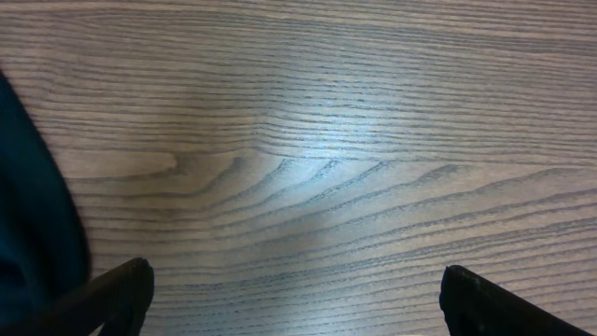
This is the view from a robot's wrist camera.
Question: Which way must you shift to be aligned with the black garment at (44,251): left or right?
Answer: Left.

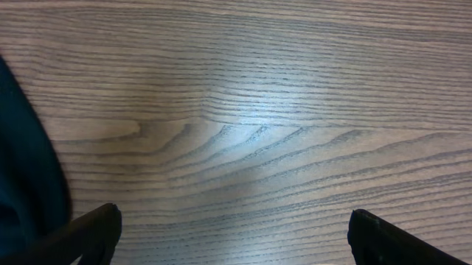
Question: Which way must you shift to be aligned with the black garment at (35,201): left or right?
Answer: Left.

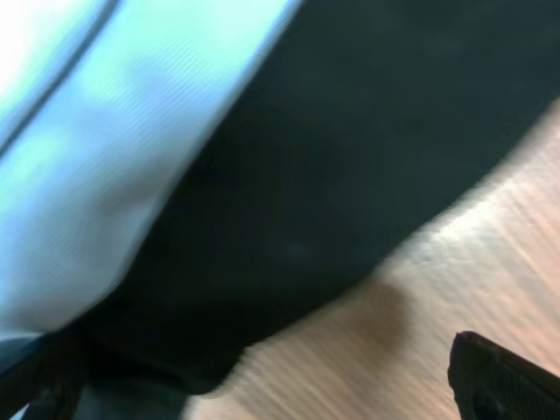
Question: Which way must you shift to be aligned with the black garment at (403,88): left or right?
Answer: Right.

